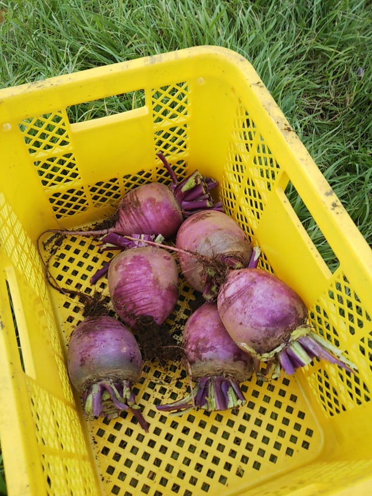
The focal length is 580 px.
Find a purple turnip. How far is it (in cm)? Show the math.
Pixel: (158, 207)
Opposite edges: (38, 240), (217, 184)
Apparent size = √((217 − 38)² + (240 − 184)²) = 188 px
Actual size ≈ 27.0 cm
Distance from the camera = focal length × actual size ÷ apparent size = 580 × 27.0 ÷ 188 = 83.3 cm
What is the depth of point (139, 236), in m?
0.816
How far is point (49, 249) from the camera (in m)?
0.868
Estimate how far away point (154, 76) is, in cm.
72.7
